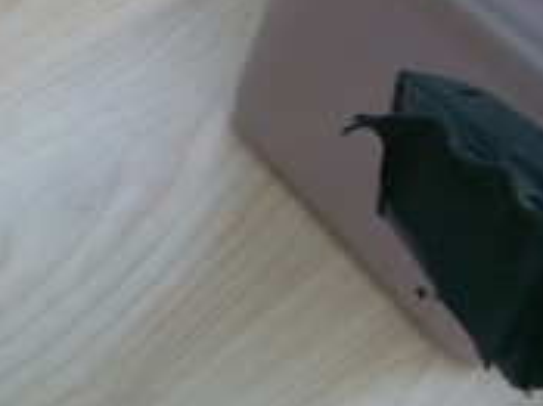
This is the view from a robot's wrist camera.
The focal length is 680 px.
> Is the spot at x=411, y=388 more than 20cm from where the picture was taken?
yes
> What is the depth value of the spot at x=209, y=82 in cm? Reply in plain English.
Approximately 30.8cm.
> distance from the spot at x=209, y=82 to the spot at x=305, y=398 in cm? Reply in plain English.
Looks like 14.1cm.
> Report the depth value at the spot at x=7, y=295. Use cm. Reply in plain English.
That's 24.0cm.
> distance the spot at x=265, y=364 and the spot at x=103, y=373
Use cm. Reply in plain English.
Just about 5.9cm.
